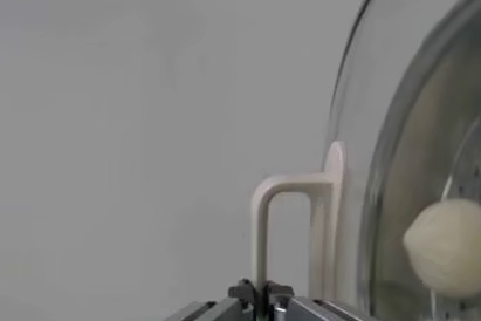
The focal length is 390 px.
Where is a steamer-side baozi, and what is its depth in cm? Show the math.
Pixel: (452, 234)
Edges: (438, 203), (470, 295)
Span in pixels = sqrt((470 - 438)^2 + (295 - 203)^2) = 97 px
Actual span ≈ 7.2 cm
Distance = focal length * actual span / span in pixels = 390 * 7.2 / 97 = 28.9 cm
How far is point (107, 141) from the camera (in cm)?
53.6
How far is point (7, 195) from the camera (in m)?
0.555
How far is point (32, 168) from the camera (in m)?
0.547
